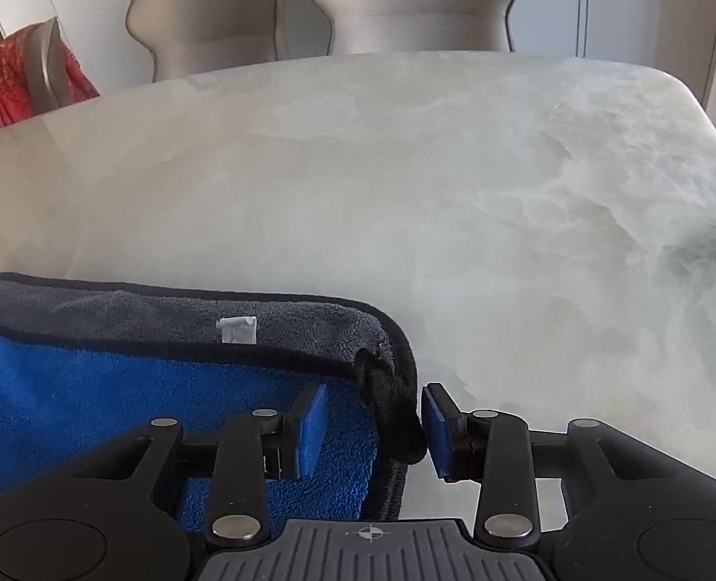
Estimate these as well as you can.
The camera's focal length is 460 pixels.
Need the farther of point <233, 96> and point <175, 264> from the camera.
Point <233, 96>.
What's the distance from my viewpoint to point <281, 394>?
18.9 cm.
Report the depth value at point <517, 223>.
23.8 cm.
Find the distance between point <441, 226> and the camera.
24.6 cm.
